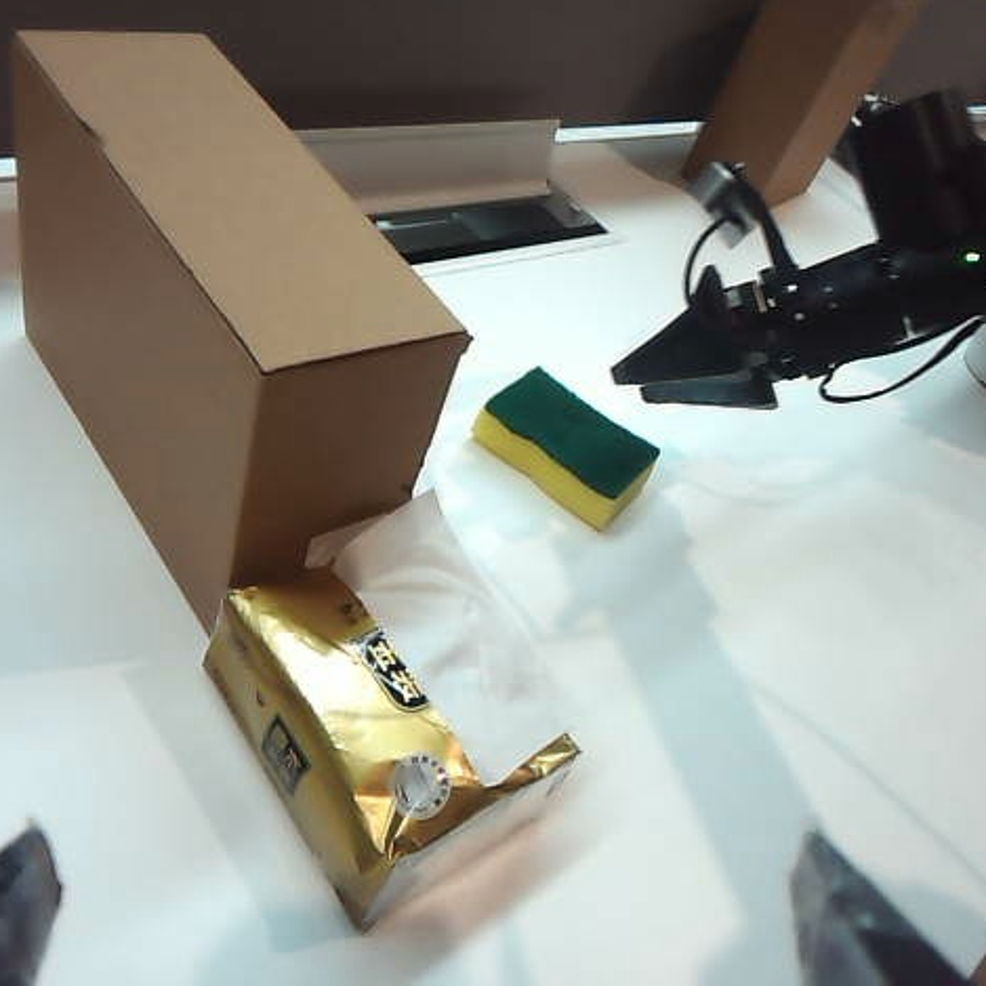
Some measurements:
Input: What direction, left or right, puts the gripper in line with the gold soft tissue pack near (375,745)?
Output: left
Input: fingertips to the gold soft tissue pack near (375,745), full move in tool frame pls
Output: 0.046 metres to the left, 0.186 metres down, 0.206 metres forward
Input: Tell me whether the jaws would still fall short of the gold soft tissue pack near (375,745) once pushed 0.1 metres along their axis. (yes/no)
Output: yes
